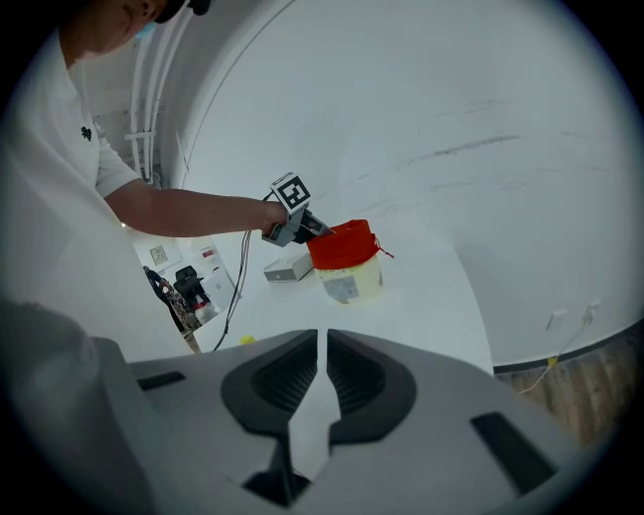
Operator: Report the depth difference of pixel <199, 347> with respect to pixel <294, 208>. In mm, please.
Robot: Roughly 78 millimeters farther from the camera.
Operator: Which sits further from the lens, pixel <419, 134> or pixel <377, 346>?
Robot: Pixel <419, 134> is further.
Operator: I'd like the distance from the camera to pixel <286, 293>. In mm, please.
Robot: Maybe 592 millimeters.
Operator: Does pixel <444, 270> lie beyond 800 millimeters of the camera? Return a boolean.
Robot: false
